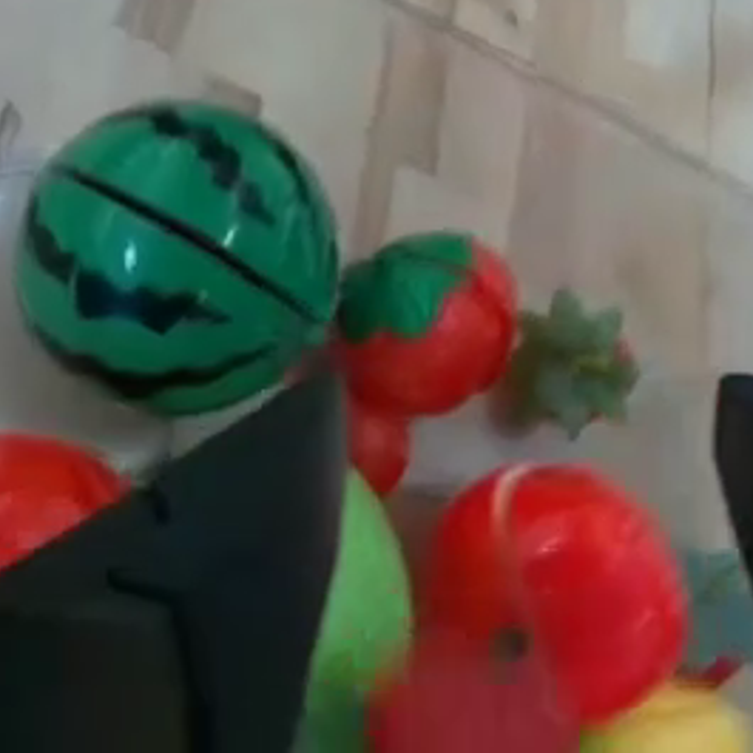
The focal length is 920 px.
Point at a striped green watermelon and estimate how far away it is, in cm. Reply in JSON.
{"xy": [174, 257], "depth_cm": 15.9}
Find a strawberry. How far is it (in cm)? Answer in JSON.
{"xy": [421, 325], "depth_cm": 20.8}
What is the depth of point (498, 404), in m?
0.27
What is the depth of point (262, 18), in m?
0.26
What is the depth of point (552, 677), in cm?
19.1
